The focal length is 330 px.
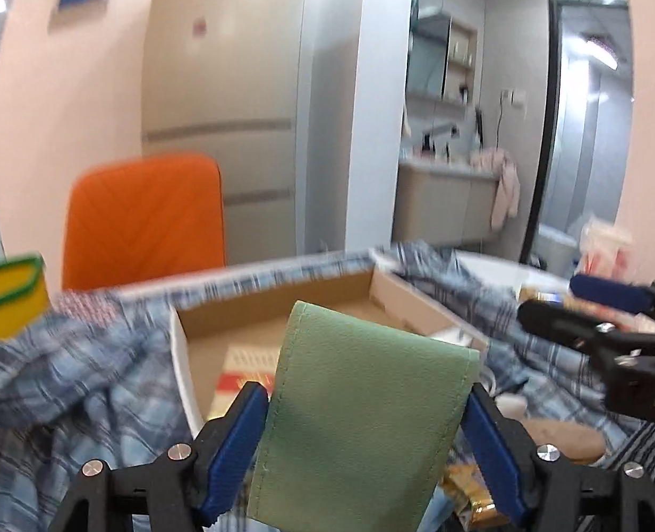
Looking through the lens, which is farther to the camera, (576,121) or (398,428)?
(576,121)

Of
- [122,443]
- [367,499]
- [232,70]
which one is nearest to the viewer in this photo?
[367,499]

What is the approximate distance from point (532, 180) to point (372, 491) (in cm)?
208.5

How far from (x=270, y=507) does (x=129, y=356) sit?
0.239 metres

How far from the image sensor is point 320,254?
1.658 meters

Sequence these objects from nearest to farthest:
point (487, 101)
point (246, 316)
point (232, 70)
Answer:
1. point (246, 316)
2. point (232, 70)
3. point (487, 101)

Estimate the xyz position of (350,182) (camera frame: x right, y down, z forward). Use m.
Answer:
(0.090, -0.338, 1.295)

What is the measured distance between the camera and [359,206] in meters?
1.351

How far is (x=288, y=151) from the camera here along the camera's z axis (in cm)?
106.5

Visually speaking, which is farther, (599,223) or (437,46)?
(437,46)

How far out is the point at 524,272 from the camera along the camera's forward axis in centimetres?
52.5

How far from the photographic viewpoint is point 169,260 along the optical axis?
495mm

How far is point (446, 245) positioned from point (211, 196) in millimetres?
1436

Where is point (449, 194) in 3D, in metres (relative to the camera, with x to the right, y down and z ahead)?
(0.596, -0.366, 1.515)

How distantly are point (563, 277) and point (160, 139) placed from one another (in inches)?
100.66

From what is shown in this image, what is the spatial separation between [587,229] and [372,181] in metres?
1.021

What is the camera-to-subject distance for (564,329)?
112 millimetres

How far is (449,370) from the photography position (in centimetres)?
10.1

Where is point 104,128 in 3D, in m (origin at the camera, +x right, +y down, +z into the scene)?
(-1.013, -0.641, 1.121)

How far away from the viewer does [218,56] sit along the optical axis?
2.740 feet

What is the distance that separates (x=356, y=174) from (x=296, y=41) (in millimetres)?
594

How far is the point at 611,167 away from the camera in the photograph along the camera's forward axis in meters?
2.135

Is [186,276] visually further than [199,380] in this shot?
Yes
